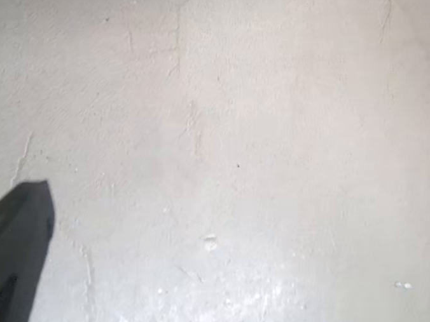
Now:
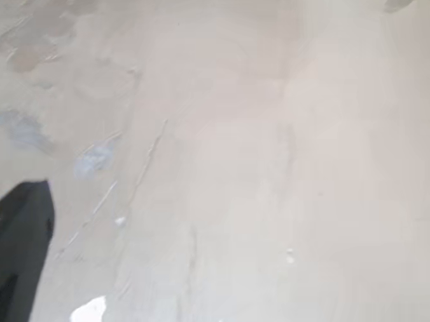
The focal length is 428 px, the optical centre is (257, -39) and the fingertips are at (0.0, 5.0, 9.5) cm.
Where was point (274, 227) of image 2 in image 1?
[187, 217]
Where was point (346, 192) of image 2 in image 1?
[269, 156]
